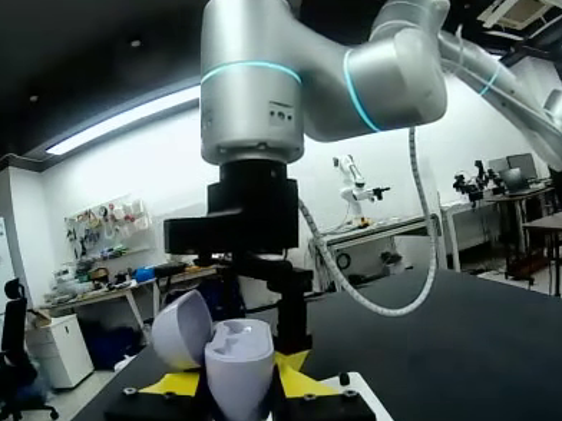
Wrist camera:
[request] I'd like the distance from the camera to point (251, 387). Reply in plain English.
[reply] By my estimate, point (251, 387) is 8.8 cm from the camera.
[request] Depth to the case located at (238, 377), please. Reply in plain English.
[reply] From the lens, the case located at (238, 377) is about 8.6 cm away.
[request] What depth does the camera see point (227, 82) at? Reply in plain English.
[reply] Along the camera's viewing axis, point (227, 82) is 24.0 cm out.
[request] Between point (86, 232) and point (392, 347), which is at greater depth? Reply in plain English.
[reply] From the camera's viewpoint, the farther of point (86, 232) and point (392, 347) is point (86, 232).
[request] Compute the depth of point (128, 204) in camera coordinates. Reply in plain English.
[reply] Point (128, 204) is at a depth of 307.3 cm.
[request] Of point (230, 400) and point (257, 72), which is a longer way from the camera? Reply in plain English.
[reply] Measured from the camera, the farther of point (230, 400) and point (257, 72) is point (257, 72).
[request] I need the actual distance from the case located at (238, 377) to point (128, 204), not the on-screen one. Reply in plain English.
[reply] The Euclidean distance from the case located at (238, 377) to point (128, 204) measures 342.8 cm.
